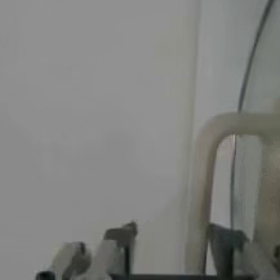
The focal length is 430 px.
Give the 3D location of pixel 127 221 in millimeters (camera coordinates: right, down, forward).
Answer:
(-15, 100, 525)

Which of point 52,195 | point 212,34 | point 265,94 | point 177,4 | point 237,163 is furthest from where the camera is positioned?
point 52,195

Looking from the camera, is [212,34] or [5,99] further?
[5,99]

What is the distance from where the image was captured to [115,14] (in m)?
0.478

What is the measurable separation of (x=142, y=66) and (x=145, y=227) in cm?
19.7

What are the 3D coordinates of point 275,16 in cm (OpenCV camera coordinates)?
(8.2, -7.5, 25.1)

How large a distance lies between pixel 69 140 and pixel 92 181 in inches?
2.24

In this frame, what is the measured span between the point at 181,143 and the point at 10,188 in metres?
0.209

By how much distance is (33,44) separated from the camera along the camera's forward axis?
479 mm

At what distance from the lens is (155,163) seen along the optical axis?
0.513 metres

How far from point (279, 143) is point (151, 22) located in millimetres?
309

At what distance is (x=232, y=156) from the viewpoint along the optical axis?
1.153 feet

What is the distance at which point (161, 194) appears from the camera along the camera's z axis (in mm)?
522

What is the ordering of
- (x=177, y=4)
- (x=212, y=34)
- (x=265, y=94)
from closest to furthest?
(x=265, y=94)
(x=212, y=34)
(x=177, y=4)

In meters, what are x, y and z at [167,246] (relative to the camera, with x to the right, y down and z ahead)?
(0.035, 0.134, 0.536)

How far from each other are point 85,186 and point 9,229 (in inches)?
4.15

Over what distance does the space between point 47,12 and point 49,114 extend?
0.114 meters

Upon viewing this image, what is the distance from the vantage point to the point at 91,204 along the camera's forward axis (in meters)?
0.519

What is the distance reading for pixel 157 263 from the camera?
0.540 m

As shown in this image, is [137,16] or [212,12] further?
[137,16]

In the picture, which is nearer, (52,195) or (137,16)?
(137,16)

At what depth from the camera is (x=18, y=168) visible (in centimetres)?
50.5

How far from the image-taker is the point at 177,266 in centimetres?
53.9
